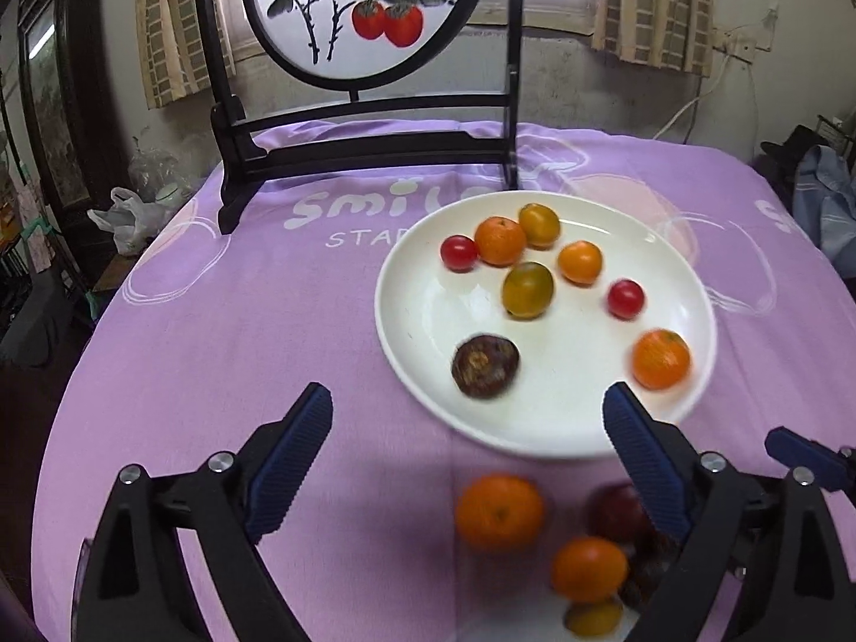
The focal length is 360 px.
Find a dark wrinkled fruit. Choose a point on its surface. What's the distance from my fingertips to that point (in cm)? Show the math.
Where the fingertips would meet: pixel (465, 384), depth ≈ 13.1 cm
Dark wrinkled fruit: pixel (486, 363), depth ≈ 21.4 cm
Ahead = object depth - fingertip depth = 21.4 - 13.1 = 8.3 cm
Right of the fingertips ≈ 1.2 cm
Down from the fingertips ≈ 0.9 cm
Distance = √(ahead² + right² + down²) = √(8.3² + 1.2² + 0.9²) = 8.4 cm
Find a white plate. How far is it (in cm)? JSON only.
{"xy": [575, 350], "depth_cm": 24.9}
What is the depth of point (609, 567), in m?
0.126
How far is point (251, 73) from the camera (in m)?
0.798
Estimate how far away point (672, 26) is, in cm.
58.4
